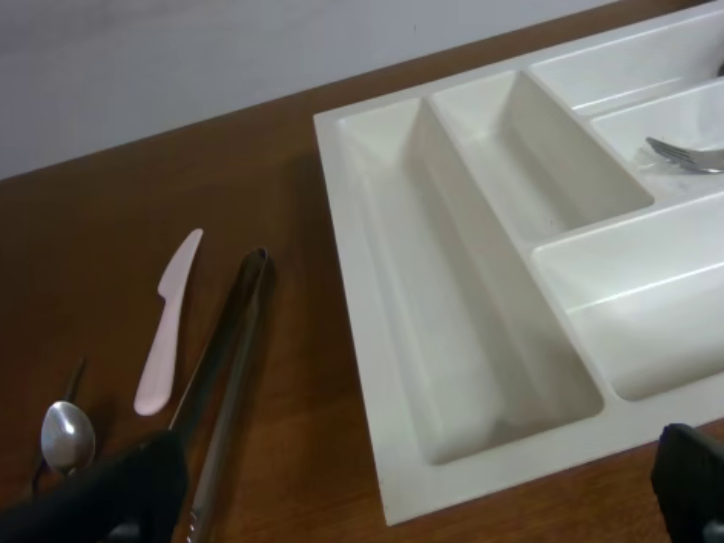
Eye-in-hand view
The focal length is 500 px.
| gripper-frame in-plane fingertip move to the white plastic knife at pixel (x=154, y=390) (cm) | left by 16 / down by 12 |
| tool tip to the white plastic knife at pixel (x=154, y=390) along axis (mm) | 162 |
